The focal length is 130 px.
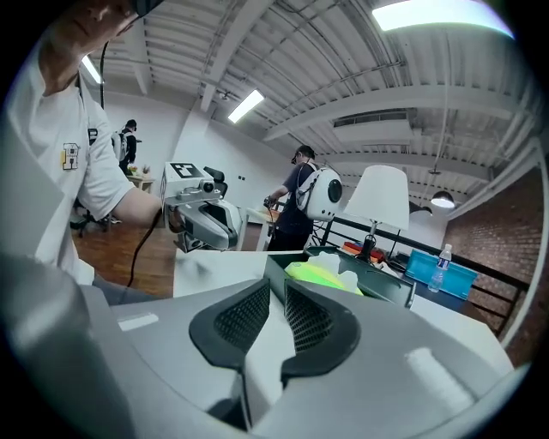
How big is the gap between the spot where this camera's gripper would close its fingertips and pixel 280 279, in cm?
11.3

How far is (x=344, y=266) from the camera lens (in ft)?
0.84

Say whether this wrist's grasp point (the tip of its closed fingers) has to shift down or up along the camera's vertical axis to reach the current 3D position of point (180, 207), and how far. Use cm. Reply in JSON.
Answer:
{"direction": "up", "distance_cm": 6.7}

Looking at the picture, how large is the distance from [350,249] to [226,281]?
23.04 inches

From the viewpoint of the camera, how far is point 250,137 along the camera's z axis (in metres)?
3.38

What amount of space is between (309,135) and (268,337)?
3.83 metres

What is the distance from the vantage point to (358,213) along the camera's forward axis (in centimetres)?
33.6

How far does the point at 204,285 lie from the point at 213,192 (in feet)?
0.53

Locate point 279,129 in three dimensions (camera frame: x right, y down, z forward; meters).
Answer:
(0.090, -2.222, 2.913)

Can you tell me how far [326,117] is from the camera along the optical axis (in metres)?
1.92

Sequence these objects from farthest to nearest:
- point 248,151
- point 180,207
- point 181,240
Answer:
point 248,151, point 181,240, point 180,207

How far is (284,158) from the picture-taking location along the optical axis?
406.2 centimetres

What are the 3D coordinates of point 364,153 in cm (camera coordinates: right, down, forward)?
(241.7, -174.9, 288.6)

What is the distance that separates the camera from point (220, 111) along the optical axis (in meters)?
2.77

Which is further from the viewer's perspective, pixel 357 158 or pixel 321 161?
pixel 321 161

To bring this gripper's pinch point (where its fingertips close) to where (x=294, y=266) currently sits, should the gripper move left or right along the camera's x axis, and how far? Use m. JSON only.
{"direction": "right", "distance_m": 0.040}

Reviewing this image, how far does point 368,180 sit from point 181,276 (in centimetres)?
51.6

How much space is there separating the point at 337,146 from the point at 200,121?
12.086ft

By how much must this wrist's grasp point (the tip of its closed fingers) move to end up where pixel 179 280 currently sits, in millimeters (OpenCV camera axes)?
(-148, 50, 63)

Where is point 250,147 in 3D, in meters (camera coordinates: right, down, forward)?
(-0.723, -2.064, 3.478)

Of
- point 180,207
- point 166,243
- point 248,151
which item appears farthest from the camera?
point 248,151

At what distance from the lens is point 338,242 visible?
2.41 m

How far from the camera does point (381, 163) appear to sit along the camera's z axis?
101.27 inches

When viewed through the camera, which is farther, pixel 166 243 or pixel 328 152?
pixel 328 152

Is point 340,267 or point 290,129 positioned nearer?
point 340,267

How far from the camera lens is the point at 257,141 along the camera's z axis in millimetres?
3522

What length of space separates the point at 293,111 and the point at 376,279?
3.26 metres
